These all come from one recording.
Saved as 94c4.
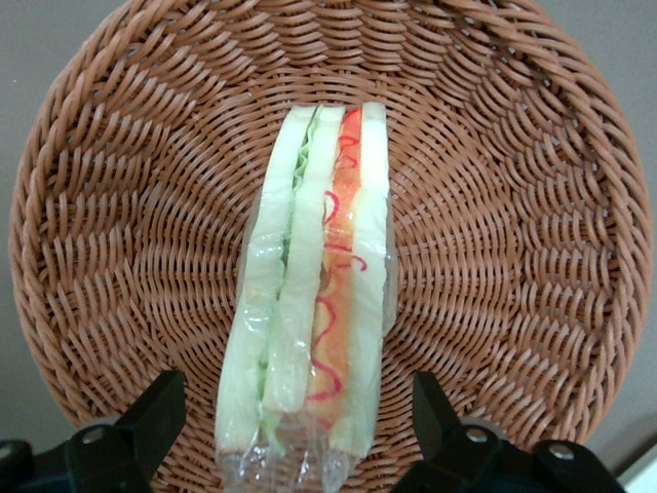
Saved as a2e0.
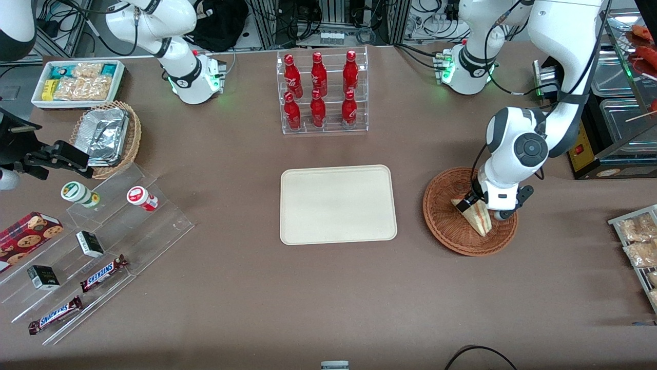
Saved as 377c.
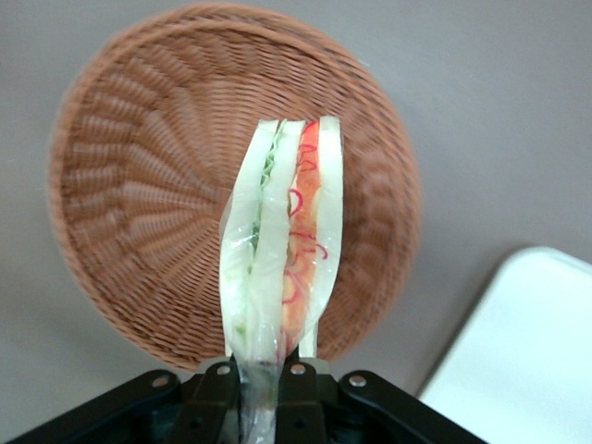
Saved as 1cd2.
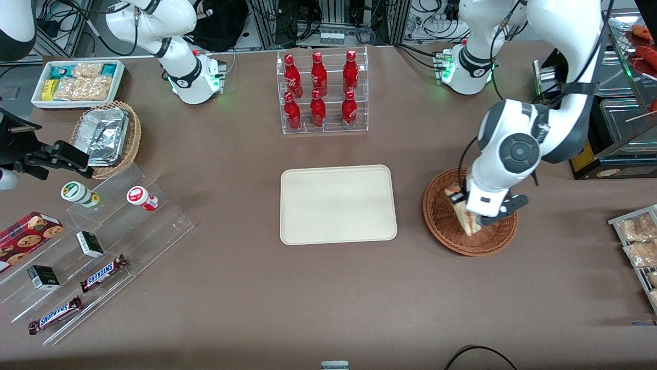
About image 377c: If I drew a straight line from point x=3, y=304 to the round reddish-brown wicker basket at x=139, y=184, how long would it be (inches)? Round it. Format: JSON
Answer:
{"estimate_in": 9}
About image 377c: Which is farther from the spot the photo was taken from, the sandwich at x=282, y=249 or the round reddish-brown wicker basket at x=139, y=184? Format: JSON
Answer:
{"estimate": "round reddish-brown wicker basket"}
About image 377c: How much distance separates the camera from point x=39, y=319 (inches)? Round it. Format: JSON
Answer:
{"estimate_in": 15}
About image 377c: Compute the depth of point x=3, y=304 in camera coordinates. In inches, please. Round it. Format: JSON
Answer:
{"estimate_in": 15}
